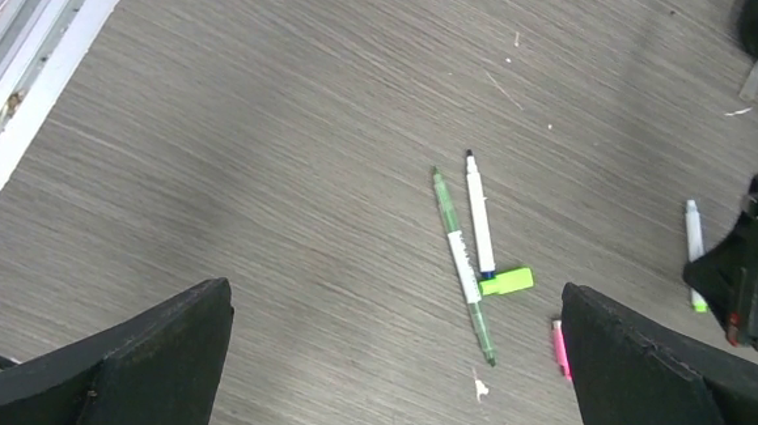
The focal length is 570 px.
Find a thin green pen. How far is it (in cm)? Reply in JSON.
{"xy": [468, 280], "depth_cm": 37.3}
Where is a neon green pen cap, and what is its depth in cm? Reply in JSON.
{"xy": [509, 281], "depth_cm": 37.6}
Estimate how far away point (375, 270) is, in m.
0.370
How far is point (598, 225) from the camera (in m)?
0.402
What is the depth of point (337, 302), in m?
0.363
